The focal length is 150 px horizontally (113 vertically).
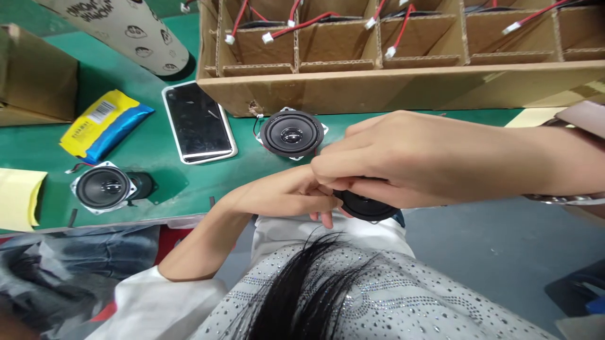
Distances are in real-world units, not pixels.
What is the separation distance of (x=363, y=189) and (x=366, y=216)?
67 mm

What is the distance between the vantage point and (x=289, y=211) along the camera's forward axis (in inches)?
4.78

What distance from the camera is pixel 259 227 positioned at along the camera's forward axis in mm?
322

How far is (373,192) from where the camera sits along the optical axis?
3.98 inches

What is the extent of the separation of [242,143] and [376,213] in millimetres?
197

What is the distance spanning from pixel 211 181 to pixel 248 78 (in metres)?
0.164

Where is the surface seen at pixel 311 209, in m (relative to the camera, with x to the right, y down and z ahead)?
(0.009, 0.044, 0.125)

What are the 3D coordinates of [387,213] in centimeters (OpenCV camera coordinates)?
(8.8, 5.9, 15.2)

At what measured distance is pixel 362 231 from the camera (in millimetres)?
265

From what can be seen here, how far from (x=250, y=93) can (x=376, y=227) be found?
0.343 metres

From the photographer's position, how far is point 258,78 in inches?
5.12

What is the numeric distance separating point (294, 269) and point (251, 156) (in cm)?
19.6

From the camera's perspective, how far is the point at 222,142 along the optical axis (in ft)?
0.625

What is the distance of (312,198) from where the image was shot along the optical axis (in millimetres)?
126

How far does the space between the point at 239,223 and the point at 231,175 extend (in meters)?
0.082

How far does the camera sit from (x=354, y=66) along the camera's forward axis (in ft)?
0.428

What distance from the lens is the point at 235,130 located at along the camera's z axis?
7.98 inches

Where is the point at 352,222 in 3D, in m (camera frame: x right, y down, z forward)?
(0.095, 0.131, 0.275)
